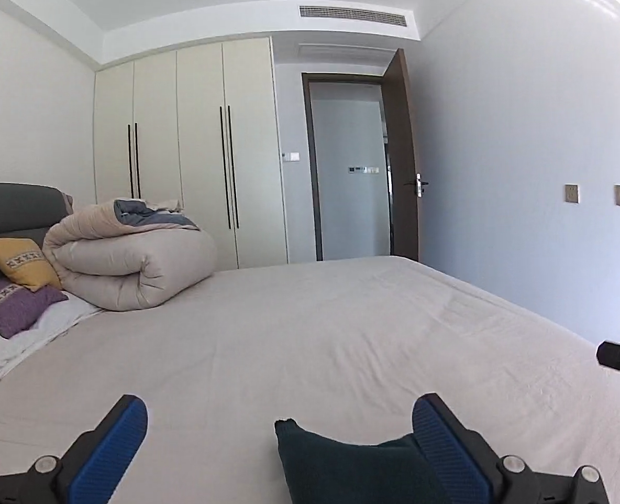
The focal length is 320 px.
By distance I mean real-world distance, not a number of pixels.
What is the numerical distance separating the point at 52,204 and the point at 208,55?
171.5cm

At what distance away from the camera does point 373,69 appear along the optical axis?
291.7cm

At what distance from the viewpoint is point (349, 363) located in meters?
0.627

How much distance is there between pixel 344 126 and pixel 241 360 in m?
3.619

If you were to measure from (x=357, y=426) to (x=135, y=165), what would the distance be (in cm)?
261.8

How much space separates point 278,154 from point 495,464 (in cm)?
255.1

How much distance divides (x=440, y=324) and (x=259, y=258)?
1943 millimetres

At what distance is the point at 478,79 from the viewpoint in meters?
1.697

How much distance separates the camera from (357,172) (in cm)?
386.9

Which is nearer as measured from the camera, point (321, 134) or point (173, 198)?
point (173, 198)

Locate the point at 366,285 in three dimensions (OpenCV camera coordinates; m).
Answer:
(0.219, 0.127, 1.230)

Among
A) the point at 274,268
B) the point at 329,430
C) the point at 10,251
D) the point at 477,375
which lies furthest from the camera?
the point at 274,268

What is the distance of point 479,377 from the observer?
51.5cm

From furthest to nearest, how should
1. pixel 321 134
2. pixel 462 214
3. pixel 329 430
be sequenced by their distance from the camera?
pixel 321 134, pixel 462 214, pixel 329 430

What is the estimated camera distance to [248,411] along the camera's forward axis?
46.8 centimetres

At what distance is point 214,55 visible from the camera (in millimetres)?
2247

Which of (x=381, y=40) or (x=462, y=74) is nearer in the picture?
(x=462, y=74)

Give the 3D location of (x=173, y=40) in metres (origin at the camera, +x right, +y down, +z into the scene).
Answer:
(-1.065, -1.845, 2.102)

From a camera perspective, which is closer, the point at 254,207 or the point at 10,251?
the point at 10,251

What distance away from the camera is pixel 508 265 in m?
1.721

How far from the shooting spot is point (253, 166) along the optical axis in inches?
96.37

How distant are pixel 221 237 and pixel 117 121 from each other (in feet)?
4.638

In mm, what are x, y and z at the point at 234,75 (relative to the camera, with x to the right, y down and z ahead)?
(-568, -1463, 2297)
